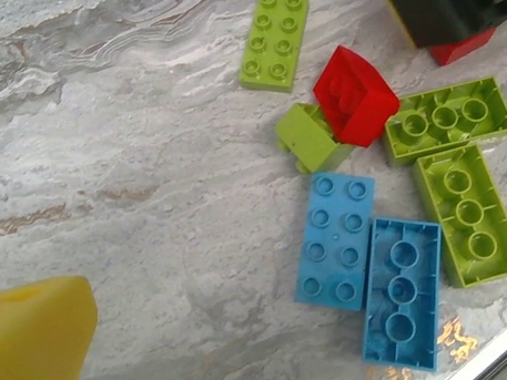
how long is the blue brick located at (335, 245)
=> around 6.3 cm
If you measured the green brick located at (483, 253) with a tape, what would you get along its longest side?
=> around 6.4 cm
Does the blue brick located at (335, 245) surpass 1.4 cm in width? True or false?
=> true
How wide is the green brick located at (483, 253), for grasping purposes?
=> around 3.0 cm
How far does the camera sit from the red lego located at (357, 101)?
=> around 21.4 cm
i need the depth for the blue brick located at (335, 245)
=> around 20.8 cm
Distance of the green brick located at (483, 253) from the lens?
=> around 20.4 cm
